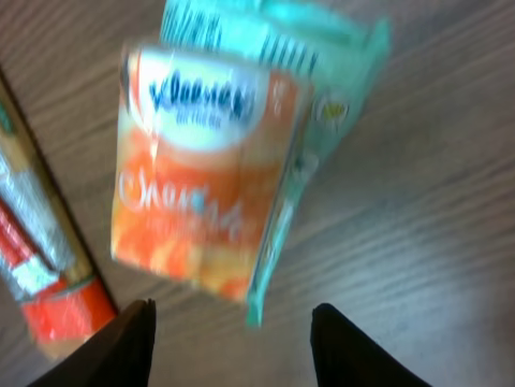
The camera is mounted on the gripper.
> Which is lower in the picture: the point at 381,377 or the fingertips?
The point at 381,377.
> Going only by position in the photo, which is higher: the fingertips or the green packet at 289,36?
The green packet at 289,36.
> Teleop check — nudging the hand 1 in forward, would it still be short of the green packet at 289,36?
Yes.
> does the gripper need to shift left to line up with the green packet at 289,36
No.
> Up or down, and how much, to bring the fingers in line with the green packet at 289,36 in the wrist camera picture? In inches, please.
Up 2.8 in.
